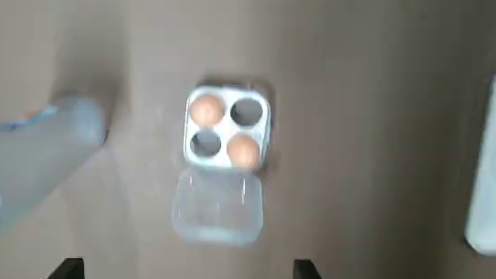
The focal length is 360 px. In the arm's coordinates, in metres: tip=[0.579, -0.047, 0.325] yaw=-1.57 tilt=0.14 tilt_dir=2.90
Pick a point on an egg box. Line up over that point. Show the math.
Egg box: pixel (227, 125)
Spot straight below the gripper: (215, 126)
Error right in the picture ≈ 0.015 m
Error up in the picture ≈ 0.001 m
Picture right, in the arm's axes = (cos(yaw), sin(yaw)) = (cos(-1.57), sin(-1.57)) = (0.001, -1.000)
Picture up, in the arm's axes = (-sin(yaw), cos(yaw)) = (1.000, 0.001)
Move = error right · picture right + error up · picture up = 0.015 · (0.001, -1.000) + 0.001 · (1.000, 0.001) = (0.001, -0.015) m
Goal = tip + move = (0.579, -0.047) + (0.001, -0.015) = (0.580, -0.062) m
Distance to move = √(0.001² + (-0.015)²) = 0.015 m
Lined up already (within 0.02 m)? 0.015 < 0.02, so yes
